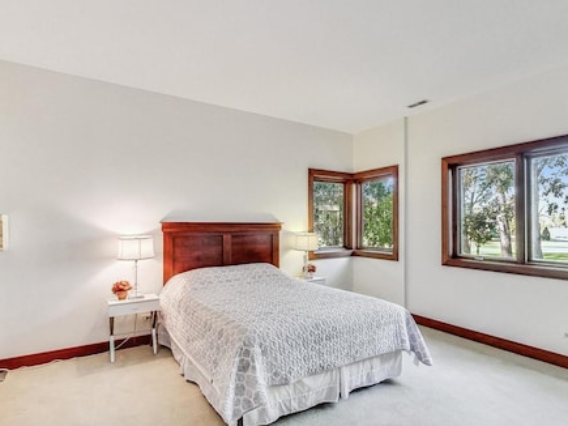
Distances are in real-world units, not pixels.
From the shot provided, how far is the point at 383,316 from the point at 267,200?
7.97 ft

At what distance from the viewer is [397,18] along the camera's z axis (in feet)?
8.36

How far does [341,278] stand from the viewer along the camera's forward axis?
17.7ft

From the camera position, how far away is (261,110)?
14.9ft

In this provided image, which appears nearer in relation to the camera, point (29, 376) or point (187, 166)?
point (29, 376)

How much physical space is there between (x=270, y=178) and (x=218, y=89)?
53.8 inches

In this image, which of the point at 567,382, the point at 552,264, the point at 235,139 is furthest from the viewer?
the point at 235,139

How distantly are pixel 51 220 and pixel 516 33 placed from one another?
431 centimetres

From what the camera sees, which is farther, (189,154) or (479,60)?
(189,154)

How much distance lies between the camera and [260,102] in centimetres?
425

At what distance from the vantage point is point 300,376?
2.29 meters

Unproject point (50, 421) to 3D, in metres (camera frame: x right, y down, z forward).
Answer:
(-1.57, 1.40, 2.29)

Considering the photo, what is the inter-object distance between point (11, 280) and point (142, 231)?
121 cm

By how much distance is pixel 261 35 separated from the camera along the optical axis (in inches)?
110

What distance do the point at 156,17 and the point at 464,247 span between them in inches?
156

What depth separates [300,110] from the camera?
14.8 feet

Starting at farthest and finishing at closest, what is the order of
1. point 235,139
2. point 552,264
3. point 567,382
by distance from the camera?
1. point 235,139
2. point 552,264
3. point 567,382

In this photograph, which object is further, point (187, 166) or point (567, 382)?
point (187, 166)

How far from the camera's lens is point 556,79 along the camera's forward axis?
3264mm

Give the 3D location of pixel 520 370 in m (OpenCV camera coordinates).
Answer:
(2.14, 1.43, 3.06)

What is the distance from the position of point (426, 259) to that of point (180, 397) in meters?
3.30

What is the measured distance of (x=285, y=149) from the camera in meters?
4.90

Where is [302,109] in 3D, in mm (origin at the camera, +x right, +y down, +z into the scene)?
(235, -1310, 4471)
